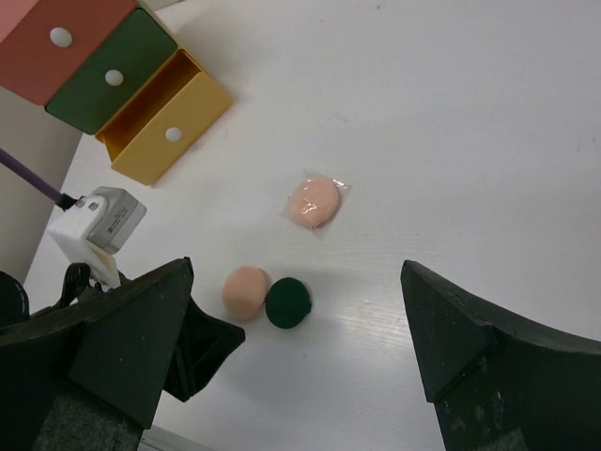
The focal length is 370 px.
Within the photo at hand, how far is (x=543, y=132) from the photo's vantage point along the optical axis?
13.22 inches

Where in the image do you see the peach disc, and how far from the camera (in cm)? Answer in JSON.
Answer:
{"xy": [246, 292], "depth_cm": 41.0}

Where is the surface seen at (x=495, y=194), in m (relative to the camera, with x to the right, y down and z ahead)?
(0.171, -0.026, 0.335)

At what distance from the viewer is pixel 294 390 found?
355 mm

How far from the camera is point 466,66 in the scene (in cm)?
39.4

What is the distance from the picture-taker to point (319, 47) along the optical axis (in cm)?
50.4

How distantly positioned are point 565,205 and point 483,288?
98 millimetres

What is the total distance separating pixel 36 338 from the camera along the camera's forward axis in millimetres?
71

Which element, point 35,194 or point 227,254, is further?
point 35,194

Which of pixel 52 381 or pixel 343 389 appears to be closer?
pixel 52 381

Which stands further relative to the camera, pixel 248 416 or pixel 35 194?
pixel 35 194

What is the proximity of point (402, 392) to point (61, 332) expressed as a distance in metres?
0.30

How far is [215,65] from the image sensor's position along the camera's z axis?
598 millimetres

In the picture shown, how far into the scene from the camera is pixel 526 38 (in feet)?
1.23

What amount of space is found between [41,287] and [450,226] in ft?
2.09

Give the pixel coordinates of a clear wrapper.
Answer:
(315, 199)

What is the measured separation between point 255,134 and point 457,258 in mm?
306

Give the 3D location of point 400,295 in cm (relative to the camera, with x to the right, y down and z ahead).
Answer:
(8.5, 6.7, 34.2)

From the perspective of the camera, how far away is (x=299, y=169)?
0.45 meters
